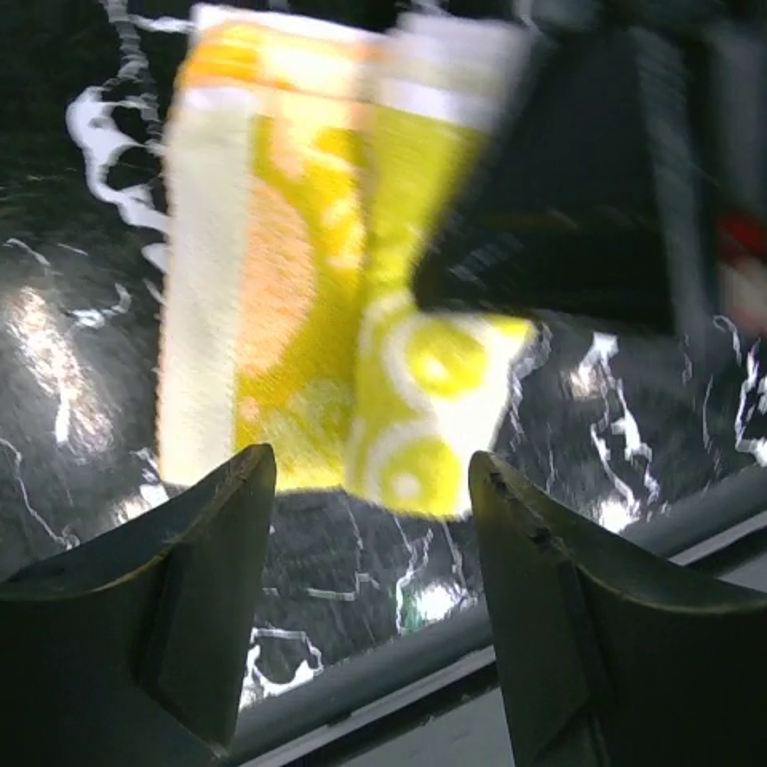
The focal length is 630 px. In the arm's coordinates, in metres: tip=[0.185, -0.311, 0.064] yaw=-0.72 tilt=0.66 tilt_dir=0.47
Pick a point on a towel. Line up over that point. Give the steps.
Towel: pixel (269, 112)
Where the gripper would land: (329, 412)
Error right in the image ≈ -0.016 m
Error up in the image ≈ 0.086 m
Image right, in the arm's axes = (cos(yaw), sin(yaw)) = (cos(-0.72), sin(-0.72)) = (0.752, -0.659)
Image up, in the arm's axes = (-sin(yaw), cos(yaw)) = (0.659, 0.752)
Move = error right × image right + error up × image up = -0.016 × (0.752, -0.659) + 0.086 × (0.659, 0.752) = (0.045, 0.075) m
Target = tip + move = (0.185, -0.311) + (0.045, 0.075) = (0.230, -0.236) m
Distance to move = √(0.045² + 0.075²) = 0.087 m
Already lined up (within 0.02 m)? 0.087 ≥ 0.02, so no
